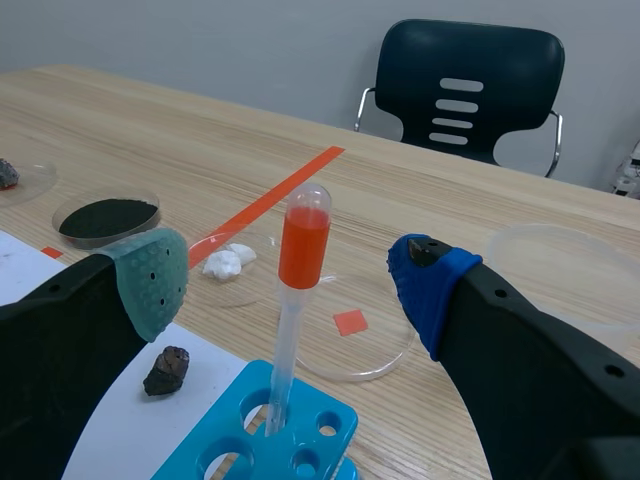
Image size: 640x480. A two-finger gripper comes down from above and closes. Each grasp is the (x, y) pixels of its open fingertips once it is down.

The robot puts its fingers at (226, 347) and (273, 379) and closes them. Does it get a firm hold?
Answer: No

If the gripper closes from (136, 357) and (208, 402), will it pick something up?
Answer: Yes

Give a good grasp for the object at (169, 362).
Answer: [[150, 361], [196, 393]]

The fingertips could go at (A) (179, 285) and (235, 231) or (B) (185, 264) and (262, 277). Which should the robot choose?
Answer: B

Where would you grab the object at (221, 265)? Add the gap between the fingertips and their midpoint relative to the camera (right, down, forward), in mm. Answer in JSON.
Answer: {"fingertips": [[199, 295], [256, 239]], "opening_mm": 76, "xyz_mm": [-77, 22, 313]}

